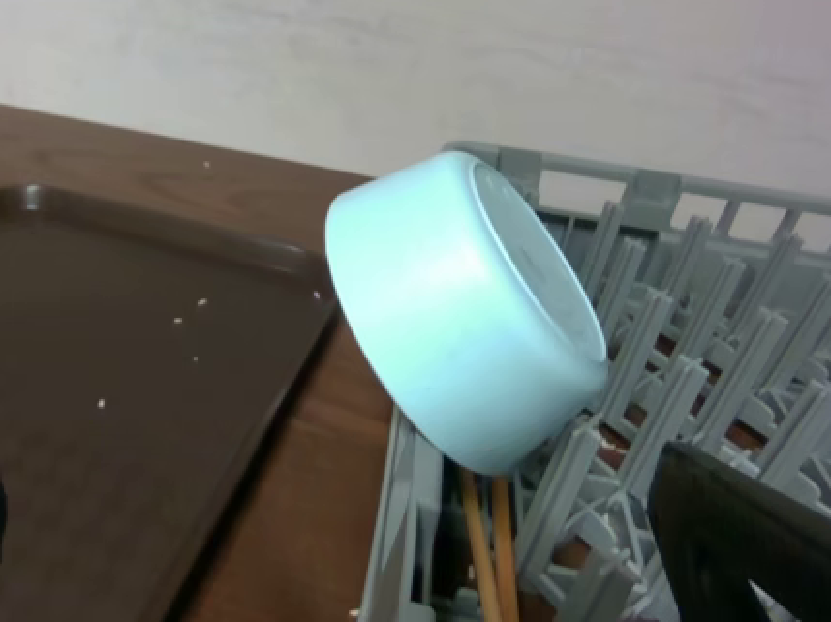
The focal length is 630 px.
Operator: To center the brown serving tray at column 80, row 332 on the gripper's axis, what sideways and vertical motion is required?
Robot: left by 152 mm, down by 119 mm
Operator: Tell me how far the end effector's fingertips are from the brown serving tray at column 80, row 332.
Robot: 318 mm
